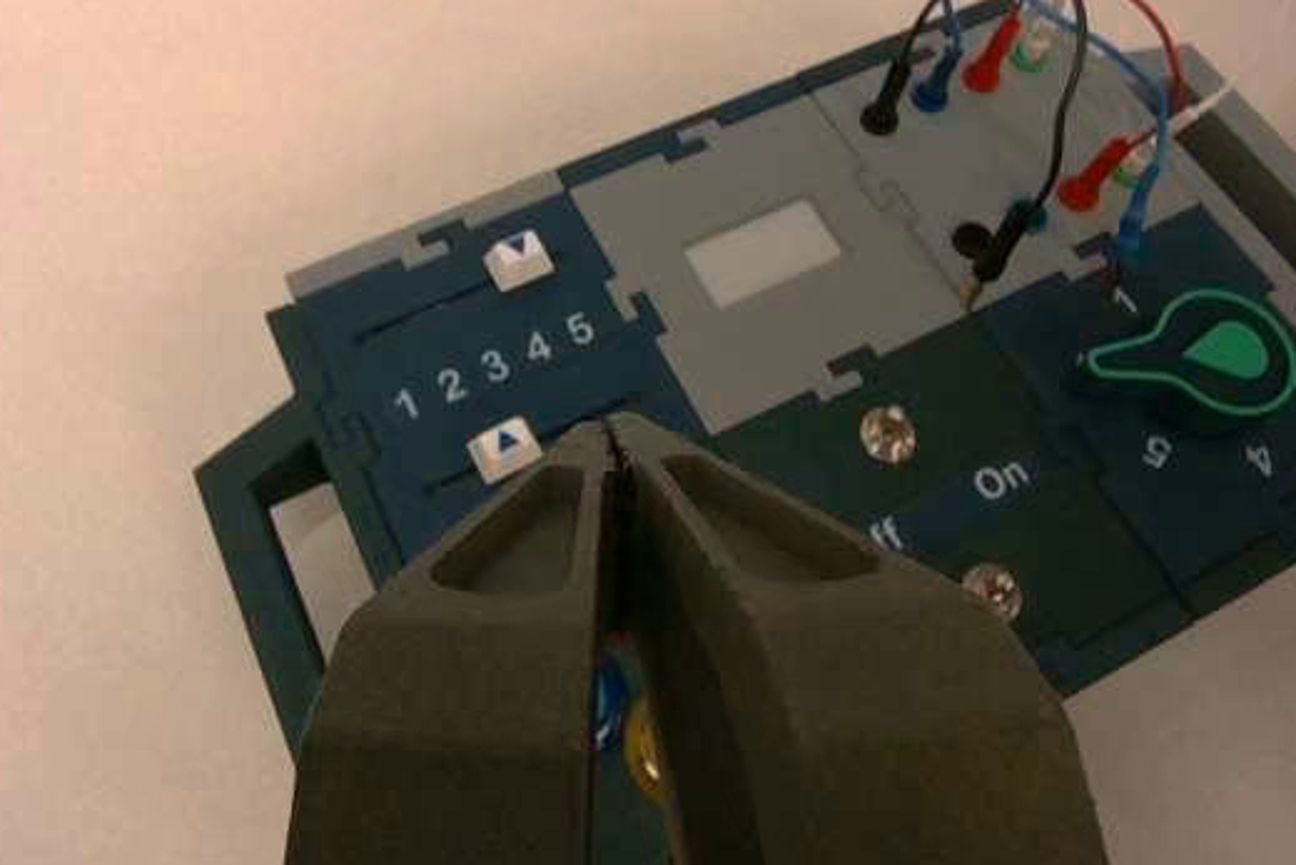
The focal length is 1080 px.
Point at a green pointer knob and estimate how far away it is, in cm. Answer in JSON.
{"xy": [1212, 360], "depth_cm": 32.4}
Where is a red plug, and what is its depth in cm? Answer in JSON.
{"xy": [1080, 190], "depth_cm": 37.1}
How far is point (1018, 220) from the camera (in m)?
0.365
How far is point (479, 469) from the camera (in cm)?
32.4
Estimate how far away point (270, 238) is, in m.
0.466
